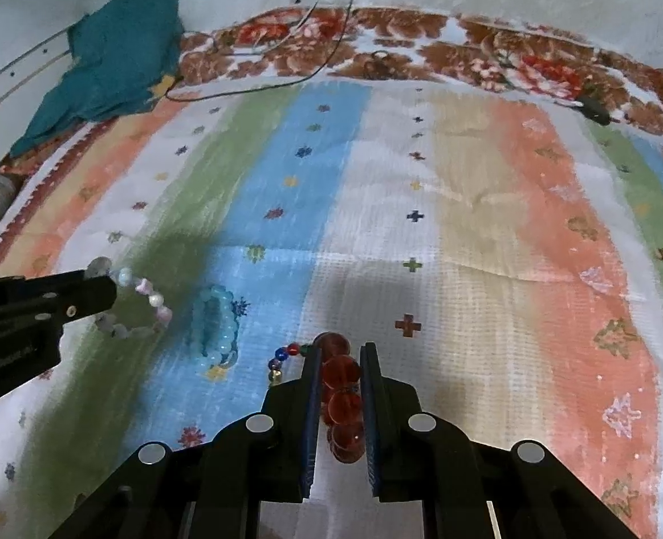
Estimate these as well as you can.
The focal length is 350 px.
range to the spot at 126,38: 65.6cm
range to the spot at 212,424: 23.0cm
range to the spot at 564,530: 4.3cm
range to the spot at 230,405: 23.9cm
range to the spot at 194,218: 37.1cm
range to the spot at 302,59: 64.3cm
